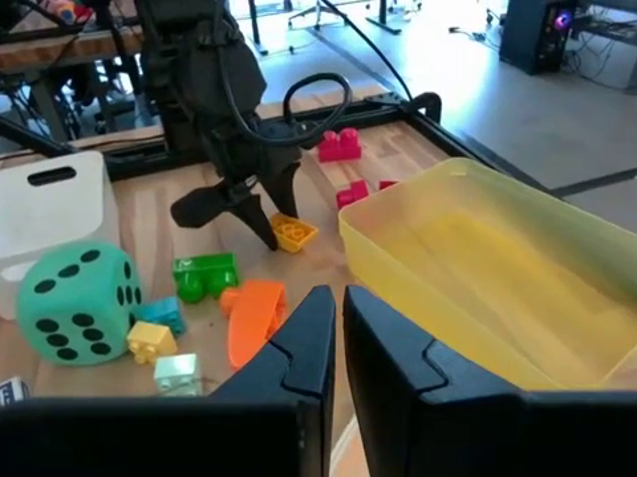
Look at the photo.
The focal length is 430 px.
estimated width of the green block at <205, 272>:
4.0cm
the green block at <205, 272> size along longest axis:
6.0cm
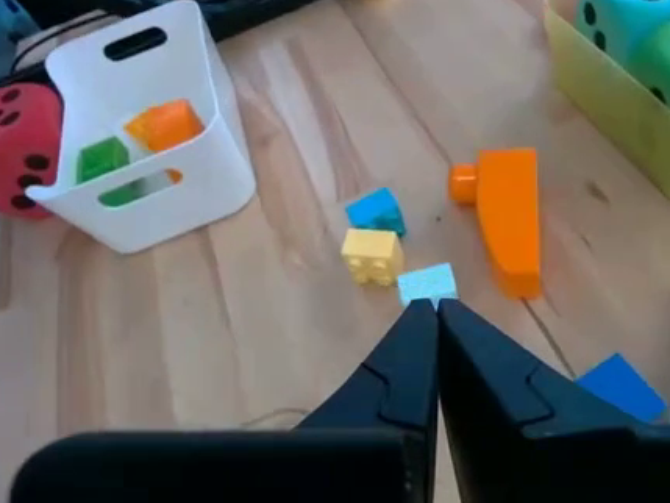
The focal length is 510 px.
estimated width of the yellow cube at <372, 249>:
3.8cm
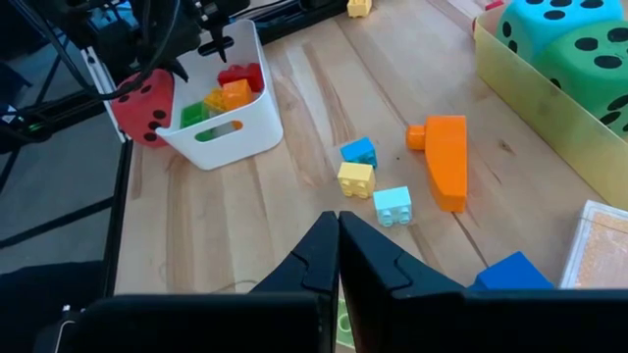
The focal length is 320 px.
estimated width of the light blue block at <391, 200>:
3.1cm
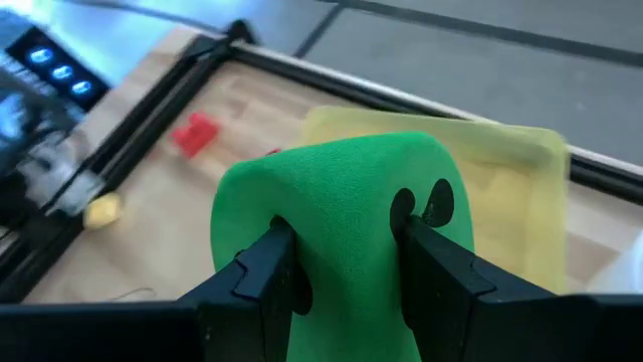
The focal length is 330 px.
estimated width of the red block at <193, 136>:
3.5cm
